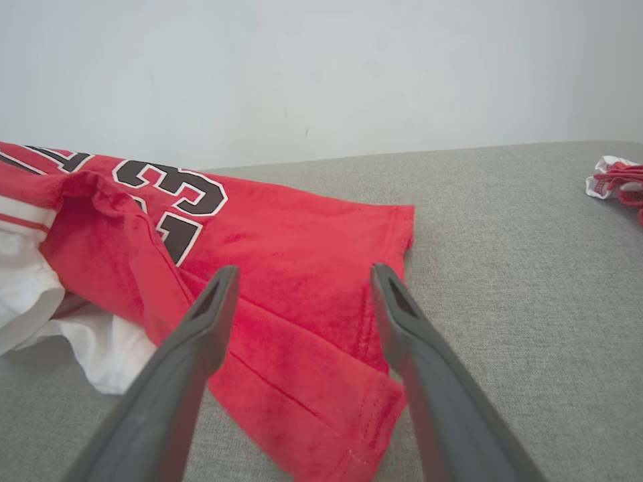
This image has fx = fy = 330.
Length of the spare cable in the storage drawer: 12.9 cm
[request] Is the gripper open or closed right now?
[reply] open
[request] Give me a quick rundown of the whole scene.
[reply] A red cloth with black-and-white lettering or numbers lies partly folded on a grey surface, with white fabric at the left. Two dark gripper fingers reach in from the bottom over the cloth. Another bit of red and white fabric sits at the right edge, and there's a plain pale wall behind.
[request] Is the spot at pixel (45, 359) more in the foreground than the spot at pixel (418, 72)?
[reply] Yes
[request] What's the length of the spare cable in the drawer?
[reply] 12.9 cm
[request] The hem at pixel (374, 423) or the spot at pixel (189, 126): which one is farther away from the camera?
[reply] The spot at pixel (189, 126)
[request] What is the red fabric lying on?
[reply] a grey surface
[request] How far away from the viewer does the spot at pixel (555, 66) sit? In centimetres, please.
[reply] Roughly 50.5 cm
